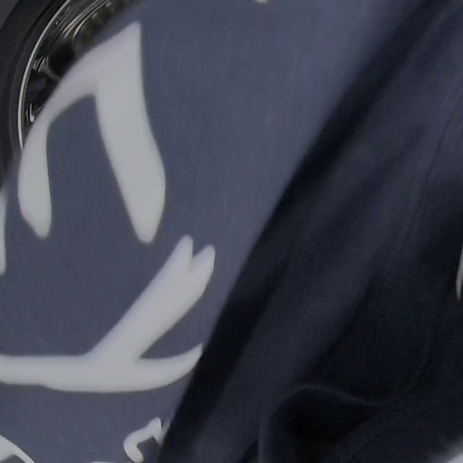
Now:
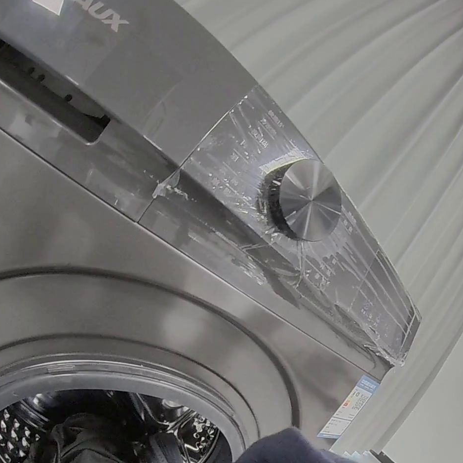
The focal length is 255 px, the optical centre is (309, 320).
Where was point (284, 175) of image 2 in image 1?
out of view
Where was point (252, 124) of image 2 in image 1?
out of view
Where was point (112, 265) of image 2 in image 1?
out of view
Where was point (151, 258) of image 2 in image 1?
out of view
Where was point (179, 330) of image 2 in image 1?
out of view
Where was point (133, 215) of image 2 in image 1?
out of view
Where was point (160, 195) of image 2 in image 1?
out of view
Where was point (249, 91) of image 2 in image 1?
out of view
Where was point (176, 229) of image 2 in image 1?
out of view
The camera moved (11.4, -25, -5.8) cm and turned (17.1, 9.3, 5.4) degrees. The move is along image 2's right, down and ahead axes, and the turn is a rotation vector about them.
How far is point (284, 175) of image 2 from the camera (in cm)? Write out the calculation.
Same point in image 1: out of view, so can't triangulate
Depth ≈ 15.0 cm
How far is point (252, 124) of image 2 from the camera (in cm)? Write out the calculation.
Same point in image 1: out of view, so can't triangulate
Depth ≈ 13.6 cm
